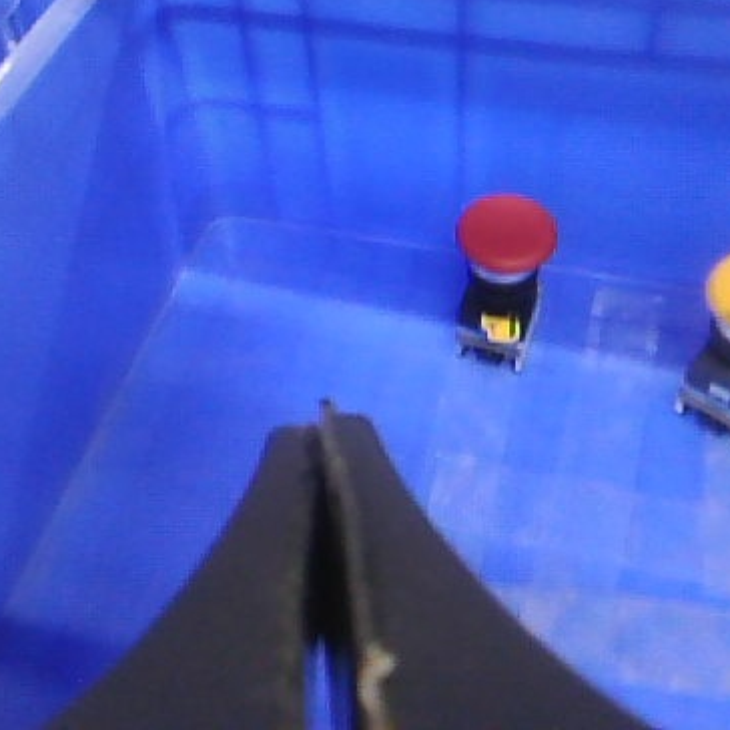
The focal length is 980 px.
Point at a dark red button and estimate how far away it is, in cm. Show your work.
Position in the image: (506, 233)
Edge pixels: (458, 234), (556, 234)
Size in pixels = 556 - 458 = 98 px
Real size ≈ 3.6 cm
Depth = focal length * real size / size in pixels = 980 * 3.6 / 98 = 36.0 cm
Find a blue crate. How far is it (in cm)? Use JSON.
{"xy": [177, 233], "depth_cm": 45.9}
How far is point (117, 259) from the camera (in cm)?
40.5
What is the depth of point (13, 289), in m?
0.336
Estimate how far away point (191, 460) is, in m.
0.392
